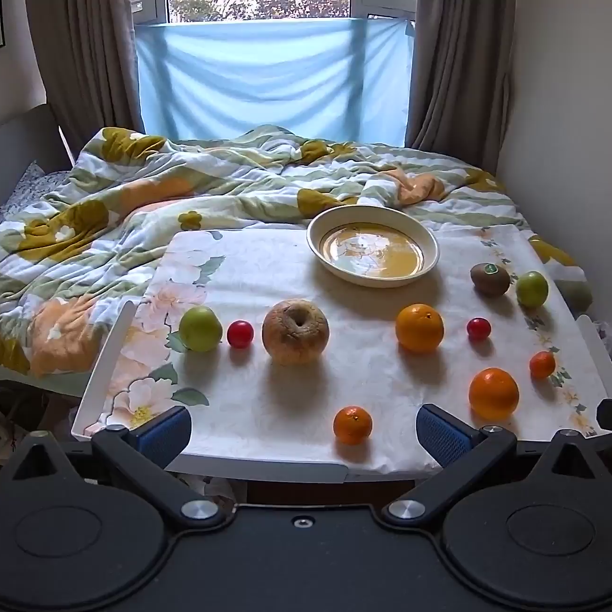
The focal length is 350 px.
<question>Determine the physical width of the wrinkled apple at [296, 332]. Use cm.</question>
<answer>6.9 cm.</answer>
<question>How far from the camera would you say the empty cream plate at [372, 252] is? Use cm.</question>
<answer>51.0 cm.</answer>
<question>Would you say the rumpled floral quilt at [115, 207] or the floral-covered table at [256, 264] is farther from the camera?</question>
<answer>The rumpled floral quilt.</answer>
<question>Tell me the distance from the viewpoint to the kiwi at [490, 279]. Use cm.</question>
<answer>43.9 cm.</answer>
